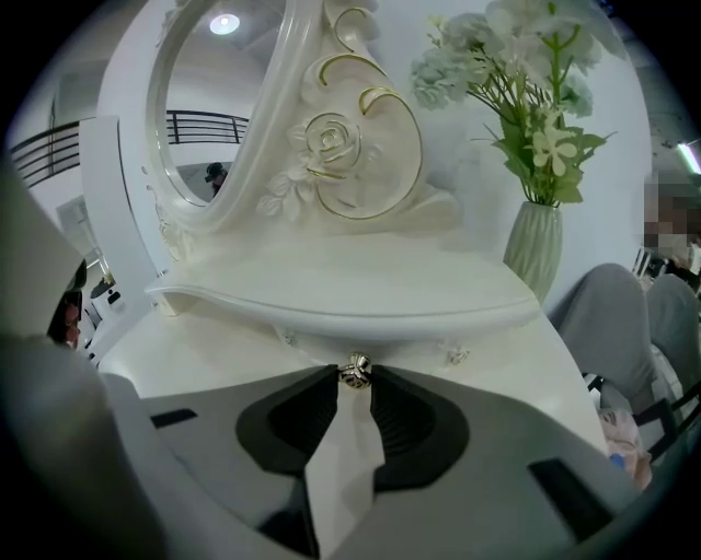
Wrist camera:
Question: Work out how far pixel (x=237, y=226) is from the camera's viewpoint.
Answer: 0.227m.

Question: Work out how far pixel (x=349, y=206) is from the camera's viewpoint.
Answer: 0.168m.

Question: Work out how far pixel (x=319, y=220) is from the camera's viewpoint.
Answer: 0.189m.

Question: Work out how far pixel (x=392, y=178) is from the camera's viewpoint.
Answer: 0.142m.

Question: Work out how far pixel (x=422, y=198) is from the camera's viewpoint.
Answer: 0.145m.

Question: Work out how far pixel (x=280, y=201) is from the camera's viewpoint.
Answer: 0.188m.

